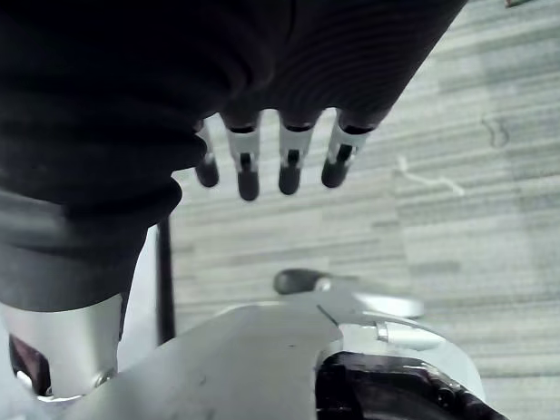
**Question:** So which is further, the spot at pixel (x=295, y=220) or the spot at pixel (x=414, y=70)?
**Answer:** The spot at pixel (x=295, y=220).

**Question:** What depth does the camera see the spot at pixel (x=448, y=327) at?
**Answer:** ~51.5 cm.

**Question:** When you look at this picture and think about how far things are from the camera, which would you say is nearer, the spot at pixel (x=202, y=246) or the spot at pixel (x=497, y=307)?
**Answer:** The spot at pixel (x=497, y=307).

**Question:** In three-dimensional space, how far apart are the spot at pixel (x=497, y=307) and the spot at pixel (x=414, y=70)?
**Answer:** ~59.3 cm.

